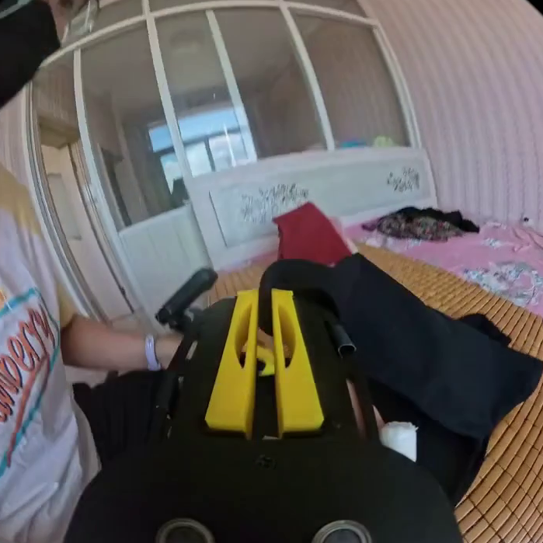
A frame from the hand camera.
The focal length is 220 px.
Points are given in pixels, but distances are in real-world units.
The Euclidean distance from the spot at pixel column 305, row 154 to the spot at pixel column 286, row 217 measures 52 centimeters.
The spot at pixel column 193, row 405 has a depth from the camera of 6 centimeters.
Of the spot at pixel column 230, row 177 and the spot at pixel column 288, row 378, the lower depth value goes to the spot at pixel column 288, row 378.
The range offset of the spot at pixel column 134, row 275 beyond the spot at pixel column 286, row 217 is 32 centimeters.
